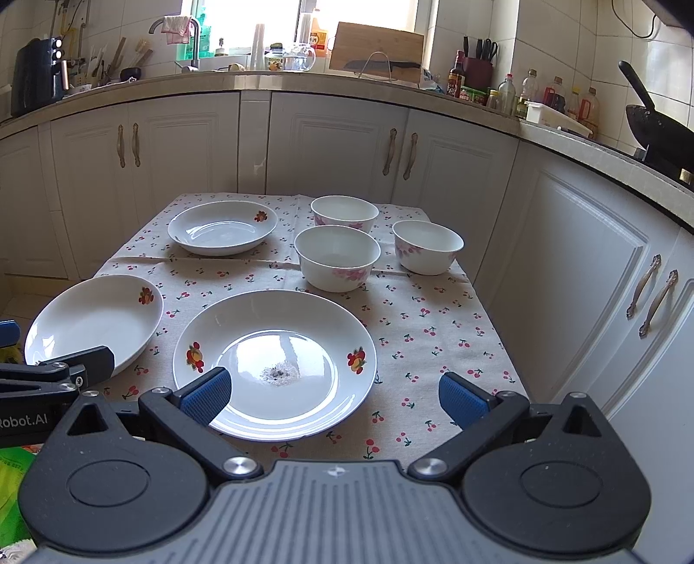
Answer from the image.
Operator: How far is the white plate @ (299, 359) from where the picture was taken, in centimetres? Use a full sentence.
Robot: From where the picture was taken, the white plate @ (299, 359) is about 29.9cm away.
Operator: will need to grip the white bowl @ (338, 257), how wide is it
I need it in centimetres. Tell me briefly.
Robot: In reality, the white bowl @ (338, 257) is 9.8cm wide.
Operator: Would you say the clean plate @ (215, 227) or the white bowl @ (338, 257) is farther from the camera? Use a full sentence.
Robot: Between the clean plate @ (215, 227) and the white bowl @ (338, 257), the object deeper in the scene is the clean plate.
